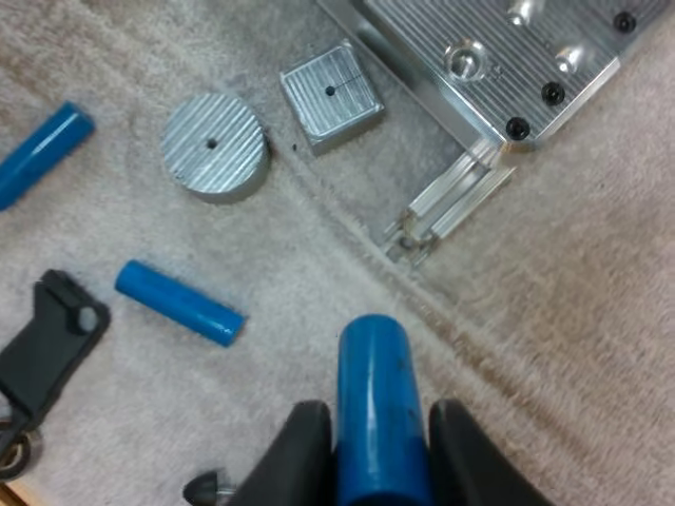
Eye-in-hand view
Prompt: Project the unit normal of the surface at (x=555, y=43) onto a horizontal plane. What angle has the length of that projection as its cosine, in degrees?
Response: 88

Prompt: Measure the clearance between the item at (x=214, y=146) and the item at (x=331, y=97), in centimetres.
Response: 1.7

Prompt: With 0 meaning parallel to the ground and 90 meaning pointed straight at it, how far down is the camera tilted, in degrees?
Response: 85

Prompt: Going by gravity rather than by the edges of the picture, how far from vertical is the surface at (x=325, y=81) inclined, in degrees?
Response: 87

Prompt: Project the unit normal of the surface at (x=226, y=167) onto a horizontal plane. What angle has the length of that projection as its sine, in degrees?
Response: 2

